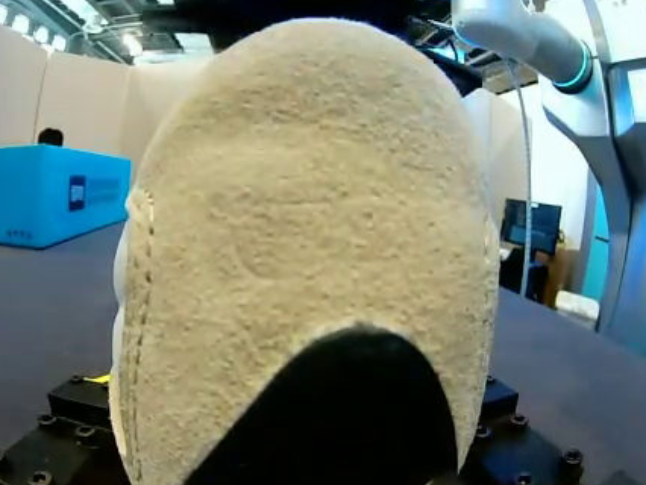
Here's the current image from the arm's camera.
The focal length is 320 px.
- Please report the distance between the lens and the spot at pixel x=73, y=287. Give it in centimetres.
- Approximately 22.0 cm.
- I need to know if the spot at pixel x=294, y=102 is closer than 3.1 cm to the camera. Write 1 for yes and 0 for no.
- 0
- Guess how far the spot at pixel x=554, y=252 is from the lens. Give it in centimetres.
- About 192.4 cm.
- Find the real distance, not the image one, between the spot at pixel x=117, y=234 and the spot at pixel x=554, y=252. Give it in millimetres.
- Approximately 2534 mm.
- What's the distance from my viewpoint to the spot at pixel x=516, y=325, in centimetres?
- The spot at pixel x=516, y=325 sits about 26.9 cm away.
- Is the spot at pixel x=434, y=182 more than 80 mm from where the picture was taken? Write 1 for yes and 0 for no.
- 0
